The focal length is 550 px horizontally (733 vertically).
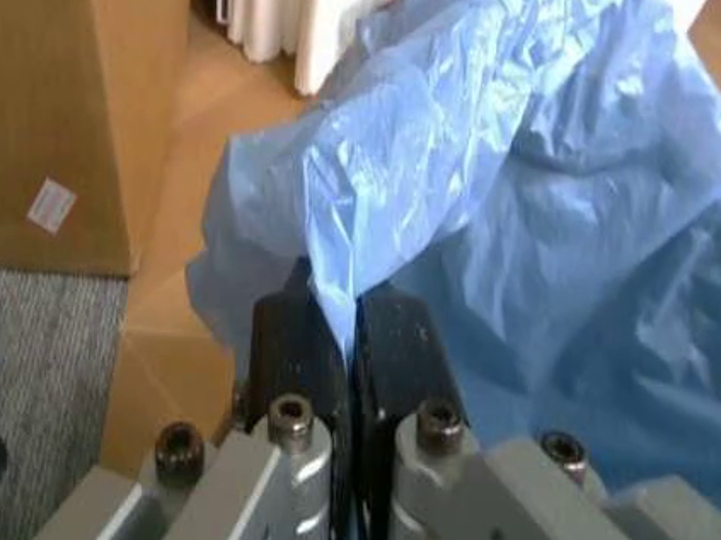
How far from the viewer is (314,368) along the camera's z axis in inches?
3.96

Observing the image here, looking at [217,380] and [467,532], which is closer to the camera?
[467,532]

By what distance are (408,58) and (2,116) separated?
38.9cm

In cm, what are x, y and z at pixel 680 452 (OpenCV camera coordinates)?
(13.4, 5.8, 25.2)

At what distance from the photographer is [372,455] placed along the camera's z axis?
0.098 m

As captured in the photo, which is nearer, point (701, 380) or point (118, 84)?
point (701, 380)

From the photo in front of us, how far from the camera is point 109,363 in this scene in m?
0.481

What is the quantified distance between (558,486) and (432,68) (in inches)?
3.30

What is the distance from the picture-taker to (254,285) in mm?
127

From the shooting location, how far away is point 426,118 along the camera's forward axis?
13.2cm

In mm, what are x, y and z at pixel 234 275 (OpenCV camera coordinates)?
(-31, 1, 131)

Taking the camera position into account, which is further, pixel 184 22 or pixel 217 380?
pixel 184 22

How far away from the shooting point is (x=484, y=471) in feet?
0.260

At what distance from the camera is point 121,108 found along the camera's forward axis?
0.427 m

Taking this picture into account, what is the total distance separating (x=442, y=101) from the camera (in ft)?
0.450

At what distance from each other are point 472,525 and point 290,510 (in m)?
0.028

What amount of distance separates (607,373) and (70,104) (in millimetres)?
377

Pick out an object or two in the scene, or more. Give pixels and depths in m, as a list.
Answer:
- crinkled light-blue bag [546, 195]: 0.228 m
